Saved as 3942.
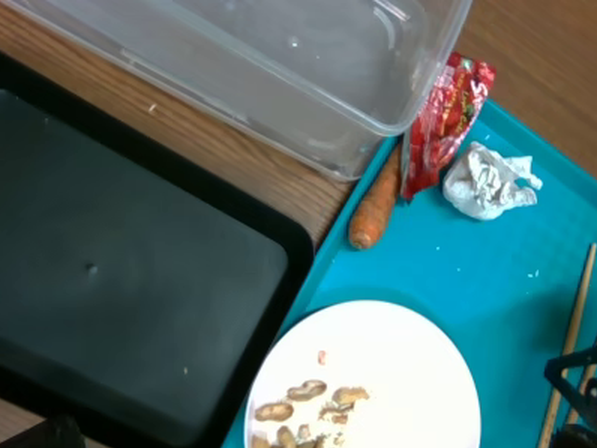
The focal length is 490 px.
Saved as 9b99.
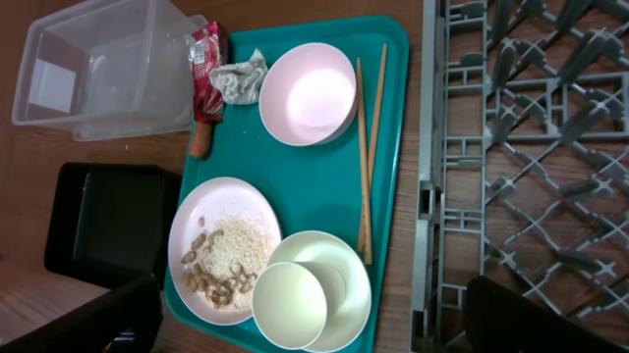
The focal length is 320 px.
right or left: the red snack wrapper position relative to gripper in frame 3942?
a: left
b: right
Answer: b: right
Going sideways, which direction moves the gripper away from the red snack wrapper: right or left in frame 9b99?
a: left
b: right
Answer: b: right
